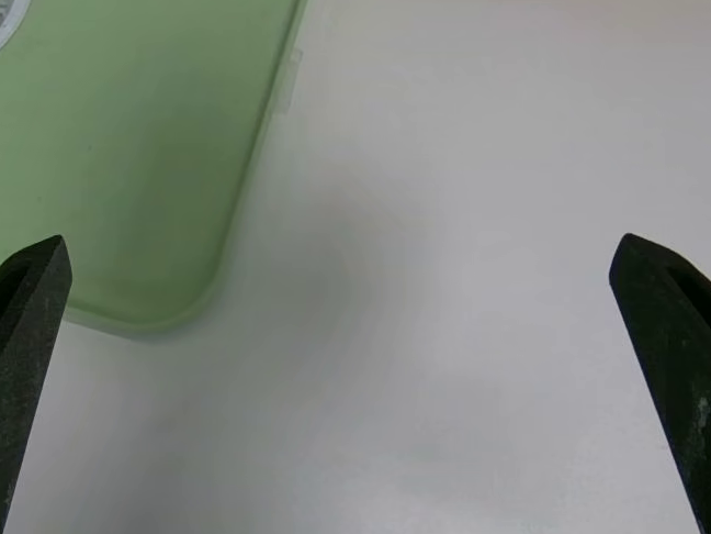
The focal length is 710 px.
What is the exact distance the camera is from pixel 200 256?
0.295 meters

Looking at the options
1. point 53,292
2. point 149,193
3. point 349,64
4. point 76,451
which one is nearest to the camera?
point 53,292

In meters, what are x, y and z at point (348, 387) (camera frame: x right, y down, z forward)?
(-0.004, 0.049, 0.290)

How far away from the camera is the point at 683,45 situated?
13.13 inches

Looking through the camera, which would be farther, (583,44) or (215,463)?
(583,44)

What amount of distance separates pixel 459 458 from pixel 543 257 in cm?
9.0

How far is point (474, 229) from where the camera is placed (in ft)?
1.011

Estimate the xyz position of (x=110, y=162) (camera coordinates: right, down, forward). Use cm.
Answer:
(-10.7, -4.6, 30.1)

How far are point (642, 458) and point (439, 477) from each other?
3.18 inches

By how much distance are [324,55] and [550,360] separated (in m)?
0.163

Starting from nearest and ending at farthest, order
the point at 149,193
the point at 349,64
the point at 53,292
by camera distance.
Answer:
1. the point at 53,292
2. the point at 149,193
3. the point at 349,64

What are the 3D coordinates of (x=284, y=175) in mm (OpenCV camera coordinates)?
(-31, -39, 307)

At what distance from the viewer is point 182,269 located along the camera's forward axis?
0.963 feet

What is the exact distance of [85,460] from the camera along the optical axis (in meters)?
0.275

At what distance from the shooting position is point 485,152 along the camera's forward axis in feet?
1.036

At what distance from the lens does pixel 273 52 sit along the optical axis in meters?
0.317

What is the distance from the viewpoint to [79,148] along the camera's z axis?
301 mm

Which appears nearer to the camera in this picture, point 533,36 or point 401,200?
point 401,200

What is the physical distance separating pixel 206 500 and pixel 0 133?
0.182 metres

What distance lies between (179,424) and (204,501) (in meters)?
0.032

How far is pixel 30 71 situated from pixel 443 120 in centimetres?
18.5

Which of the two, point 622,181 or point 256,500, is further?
point 622,181

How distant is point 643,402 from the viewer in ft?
0.978
